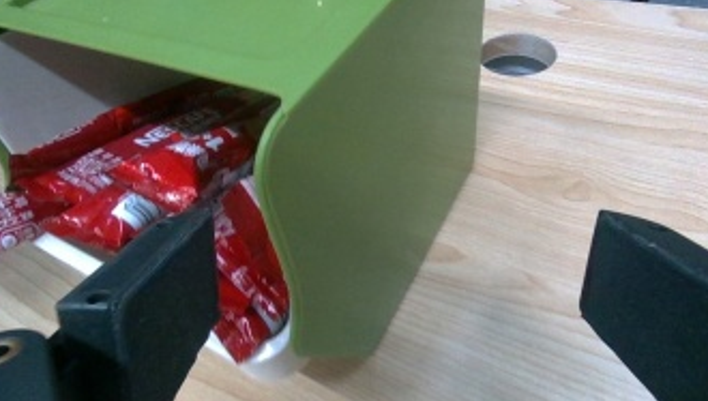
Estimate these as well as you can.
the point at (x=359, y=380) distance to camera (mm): 183
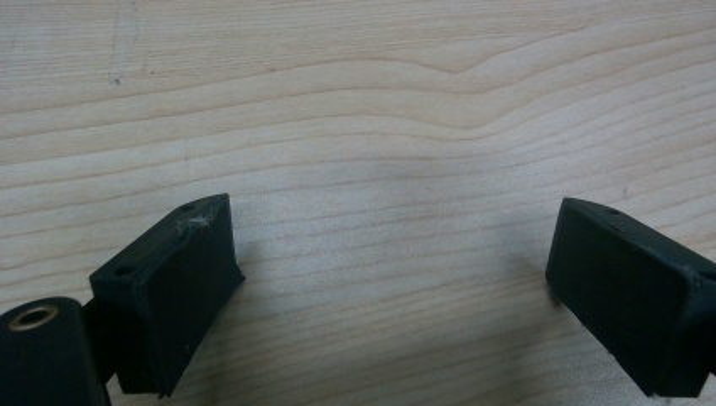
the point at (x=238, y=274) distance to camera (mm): 96
